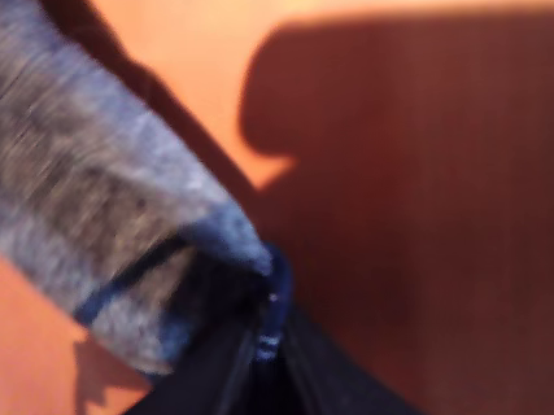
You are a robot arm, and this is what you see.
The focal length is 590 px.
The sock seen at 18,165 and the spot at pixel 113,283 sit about 0.032 meters from each other.
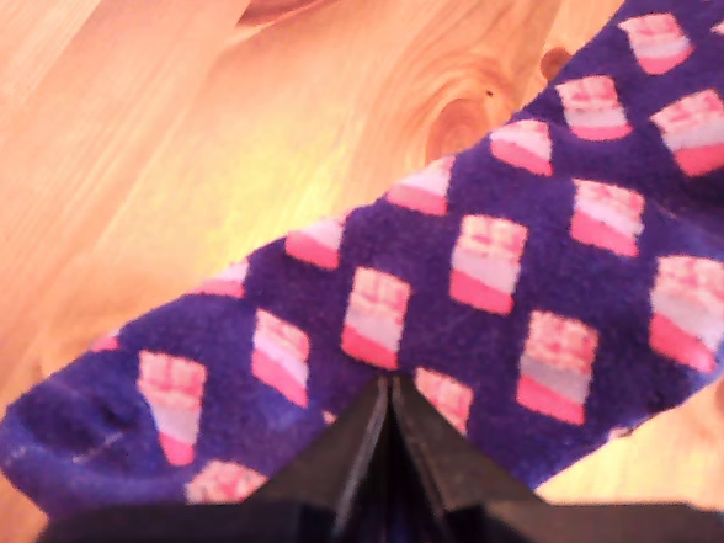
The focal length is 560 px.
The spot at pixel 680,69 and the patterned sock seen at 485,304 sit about 0.083 meters from each other.
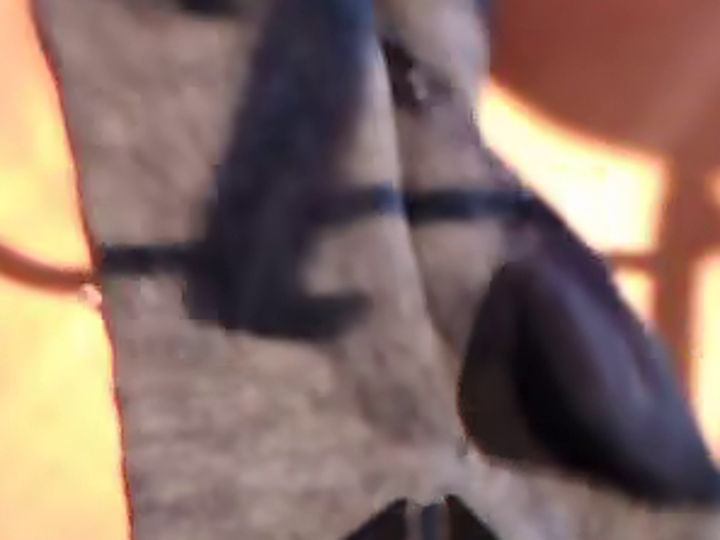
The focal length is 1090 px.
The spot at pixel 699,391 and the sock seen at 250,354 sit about 0.064 meters from each other.
